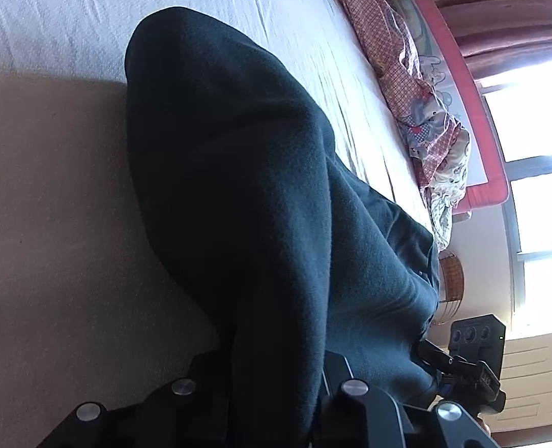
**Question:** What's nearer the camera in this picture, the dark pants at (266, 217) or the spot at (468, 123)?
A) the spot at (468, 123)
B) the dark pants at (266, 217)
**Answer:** B)

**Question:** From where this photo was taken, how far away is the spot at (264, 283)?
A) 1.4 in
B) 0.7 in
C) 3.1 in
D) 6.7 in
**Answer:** C)

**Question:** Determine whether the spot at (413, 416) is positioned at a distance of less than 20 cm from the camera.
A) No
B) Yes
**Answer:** B)

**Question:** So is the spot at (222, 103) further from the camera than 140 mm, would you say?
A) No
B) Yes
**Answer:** A)

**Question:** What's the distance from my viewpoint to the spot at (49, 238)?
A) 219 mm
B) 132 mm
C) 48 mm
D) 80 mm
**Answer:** D)

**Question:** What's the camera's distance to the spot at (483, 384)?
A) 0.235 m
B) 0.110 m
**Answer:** A)

